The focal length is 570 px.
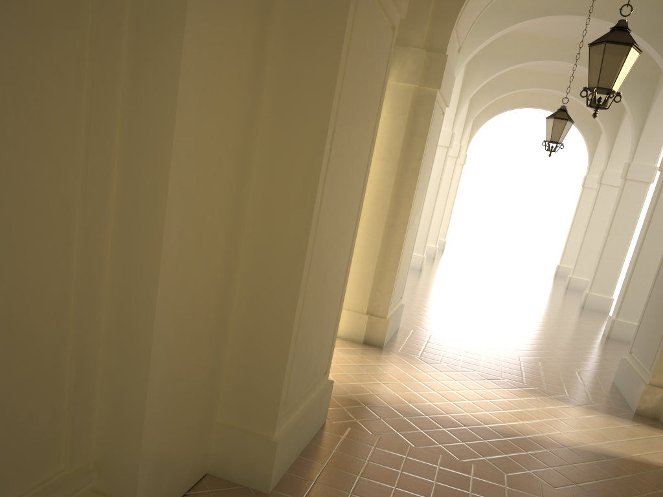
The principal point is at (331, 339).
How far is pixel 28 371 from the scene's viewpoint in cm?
267

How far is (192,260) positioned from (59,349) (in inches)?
33.3

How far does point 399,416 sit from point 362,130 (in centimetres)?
299

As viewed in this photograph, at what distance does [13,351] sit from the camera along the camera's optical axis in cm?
255

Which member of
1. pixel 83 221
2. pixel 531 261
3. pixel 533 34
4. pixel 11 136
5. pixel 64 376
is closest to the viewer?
pixel 11 136

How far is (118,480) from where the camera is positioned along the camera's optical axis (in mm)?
3289

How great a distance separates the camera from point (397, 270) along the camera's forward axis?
319 inches

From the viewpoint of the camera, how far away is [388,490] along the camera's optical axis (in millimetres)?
4507

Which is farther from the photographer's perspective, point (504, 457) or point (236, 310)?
point (504, 457)

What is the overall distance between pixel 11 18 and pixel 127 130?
710 mm

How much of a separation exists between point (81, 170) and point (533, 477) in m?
4.46

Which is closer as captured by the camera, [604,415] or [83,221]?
[83,221]

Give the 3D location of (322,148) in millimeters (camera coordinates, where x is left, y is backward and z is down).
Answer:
(58, -3531, -1186)

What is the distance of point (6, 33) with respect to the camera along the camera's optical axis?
83.2 inches

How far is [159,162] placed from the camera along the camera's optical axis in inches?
109

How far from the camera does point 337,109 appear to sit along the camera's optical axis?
360cm

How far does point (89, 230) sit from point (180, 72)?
87cm

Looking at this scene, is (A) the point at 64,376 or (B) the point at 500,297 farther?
(B) the point at 500,297

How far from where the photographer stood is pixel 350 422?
561 centimetres

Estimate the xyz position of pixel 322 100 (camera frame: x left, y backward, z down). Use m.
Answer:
(0.05, -3.46, -1.46)

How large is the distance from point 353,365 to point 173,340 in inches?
167

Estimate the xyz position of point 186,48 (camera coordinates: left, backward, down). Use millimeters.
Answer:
(674, -2640, -1354)

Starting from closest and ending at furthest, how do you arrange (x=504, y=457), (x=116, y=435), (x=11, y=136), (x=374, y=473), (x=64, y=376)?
(x=11, y=136) < (x=64, y=376) < (x=116, y=435) < (x=374, y=473) < (x=504, y=457)
